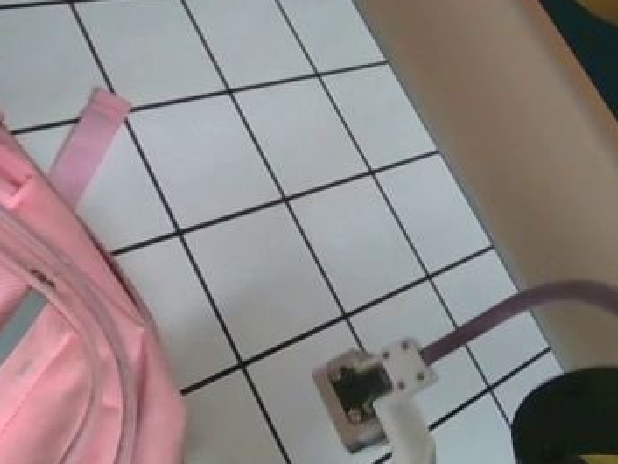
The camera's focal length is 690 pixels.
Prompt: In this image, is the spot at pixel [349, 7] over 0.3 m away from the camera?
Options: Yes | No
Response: Yes

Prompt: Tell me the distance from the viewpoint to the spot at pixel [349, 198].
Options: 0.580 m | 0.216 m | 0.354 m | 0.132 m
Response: 0.580 m

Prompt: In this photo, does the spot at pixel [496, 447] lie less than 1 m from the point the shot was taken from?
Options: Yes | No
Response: Yes

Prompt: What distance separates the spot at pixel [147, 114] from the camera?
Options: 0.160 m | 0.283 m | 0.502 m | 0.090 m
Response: 0.502 m

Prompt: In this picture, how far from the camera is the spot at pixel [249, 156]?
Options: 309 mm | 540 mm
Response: 540 mm

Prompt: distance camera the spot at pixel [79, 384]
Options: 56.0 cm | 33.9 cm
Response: 33.9 cm

